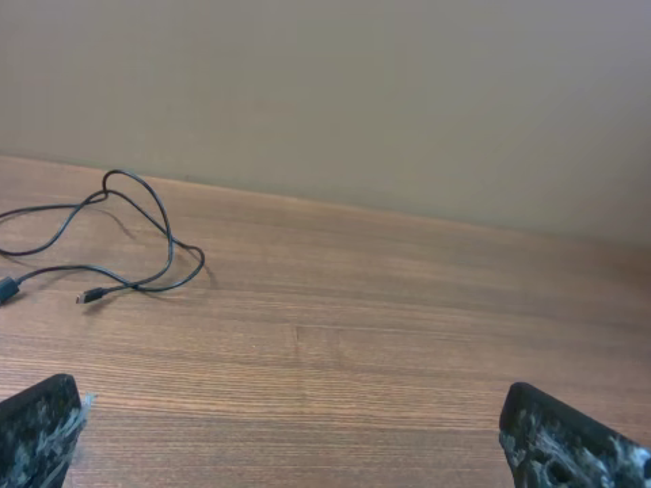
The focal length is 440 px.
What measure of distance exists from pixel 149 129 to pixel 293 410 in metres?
0.430

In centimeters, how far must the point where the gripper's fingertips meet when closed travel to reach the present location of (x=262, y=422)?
22.3

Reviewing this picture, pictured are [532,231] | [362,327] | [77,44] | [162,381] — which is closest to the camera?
[162,381]

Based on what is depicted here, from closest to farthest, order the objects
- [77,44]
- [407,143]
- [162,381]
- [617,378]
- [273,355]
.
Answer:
[162,381] → [273,355] → [617,378] → [77,44] → [407,143]

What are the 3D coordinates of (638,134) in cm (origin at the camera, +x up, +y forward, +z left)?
(16.3, 68.1, -46.5)

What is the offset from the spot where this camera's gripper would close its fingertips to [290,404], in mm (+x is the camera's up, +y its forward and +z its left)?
(-82, 221, 18)

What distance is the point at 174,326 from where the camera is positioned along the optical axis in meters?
0.355

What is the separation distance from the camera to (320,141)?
2.012ft

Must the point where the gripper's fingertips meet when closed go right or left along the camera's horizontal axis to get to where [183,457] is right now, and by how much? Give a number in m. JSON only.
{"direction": "left", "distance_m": 0.079}

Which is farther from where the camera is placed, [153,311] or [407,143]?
[407,143]

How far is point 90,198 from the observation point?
1.632ft

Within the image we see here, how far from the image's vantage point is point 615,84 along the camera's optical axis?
2.085 ft

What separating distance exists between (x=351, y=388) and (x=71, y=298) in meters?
0.241

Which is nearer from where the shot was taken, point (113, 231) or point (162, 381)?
point (162, 381)

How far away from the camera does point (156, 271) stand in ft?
1.352

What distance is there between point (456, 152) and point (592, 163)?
0.727 feet

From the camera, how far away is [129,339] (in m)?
0.329

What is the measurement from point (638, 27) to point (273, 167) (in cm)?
51.6

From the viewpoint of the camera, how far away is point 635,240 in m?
0.783

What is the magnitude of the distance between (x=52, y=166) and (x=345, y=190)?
400 millimetres

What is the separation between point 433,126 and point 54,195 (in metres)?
0.496

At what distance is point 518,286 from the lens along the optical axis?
559 mm

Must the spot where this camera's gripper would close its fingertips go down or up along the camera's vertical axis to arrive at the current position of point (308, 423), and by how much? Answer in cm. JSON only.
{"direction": "down", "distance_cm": 9.1}

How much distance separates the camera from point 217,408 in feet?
0.972

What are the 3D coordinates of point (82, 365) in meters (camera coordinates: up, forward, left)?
(-0.086, 0.298, 0.172)

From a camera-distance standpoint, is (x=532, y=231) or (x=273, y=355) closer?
(x=273, y=355)

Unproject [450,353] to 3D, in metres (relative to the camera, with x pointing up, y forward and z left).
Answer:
(-0.101, 0.413, -0.115)
